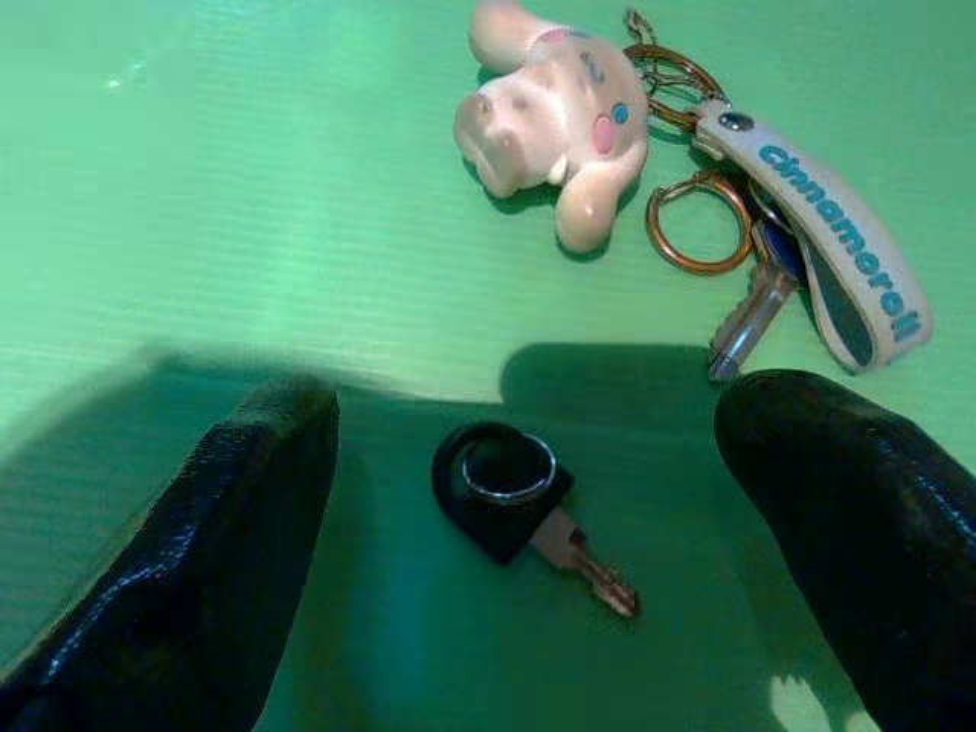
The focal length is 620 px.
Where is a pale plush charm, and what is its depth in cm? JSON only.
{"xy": [542, 107], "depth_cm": 11.5}
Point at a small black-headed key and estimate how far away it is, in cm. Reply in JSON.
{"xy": [504, 481], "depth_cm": 10.5}
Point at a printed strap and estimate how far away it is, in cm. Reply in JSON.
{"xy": [831, 246], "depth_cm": 11.2}
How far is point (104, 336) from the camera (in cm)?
11.6
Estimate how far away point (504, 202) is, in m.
0.131
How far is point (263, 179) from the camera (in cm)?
13.0
